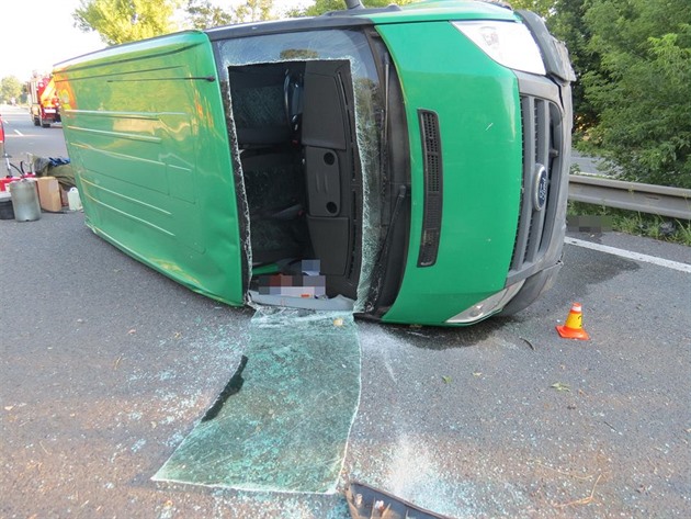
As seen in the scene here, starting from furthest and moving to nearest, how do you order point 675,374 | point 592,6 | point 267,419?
1. point 592,6
2. point 675,374
3. point 267,419

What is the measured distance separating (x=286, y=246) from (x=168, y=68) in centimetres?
152

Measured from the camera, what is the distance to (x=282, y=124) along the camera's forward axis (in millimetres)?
3793

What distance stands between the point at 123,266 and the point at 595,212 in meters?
5.23

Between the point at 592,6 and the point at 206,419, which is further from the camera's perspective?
the point at 592,6

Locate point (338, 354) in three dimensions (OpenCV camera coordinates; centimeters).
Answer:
(-4, 54, 280)

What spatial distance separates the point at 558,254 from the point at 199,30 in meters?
2.49

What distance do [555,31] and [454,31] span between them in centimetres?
1050

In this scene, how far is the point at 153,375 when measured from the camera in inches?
104

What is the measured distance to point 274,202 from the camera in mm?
3891

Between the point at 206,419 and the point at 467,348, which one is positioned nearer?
the point at 206,419

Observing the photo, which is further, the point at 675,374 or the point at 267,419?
the point at 675,374

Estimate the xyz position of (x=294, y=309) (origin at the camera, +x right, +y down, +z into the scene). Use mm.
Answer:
(-344, 341, 3342)

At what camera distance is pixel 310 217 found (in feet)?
10.8

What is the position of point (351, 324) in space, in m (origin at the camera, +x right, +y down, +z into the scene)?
(0.04, 0.41, 3.13)

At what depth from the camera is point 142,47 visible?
134 inches

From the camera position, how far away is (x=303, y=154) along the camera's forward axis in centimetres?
328

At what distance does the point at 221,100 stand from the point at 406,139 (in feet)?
3.44

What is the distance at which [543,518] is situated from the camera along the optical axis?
5.85ft

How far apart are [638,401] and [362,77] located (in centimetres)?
213

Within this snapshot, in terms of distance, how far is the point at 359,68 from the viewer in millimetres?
2486

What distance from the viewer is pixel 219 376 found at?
8.61ft

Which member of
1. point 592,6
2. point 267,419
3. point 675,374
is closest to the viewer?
point 267,419
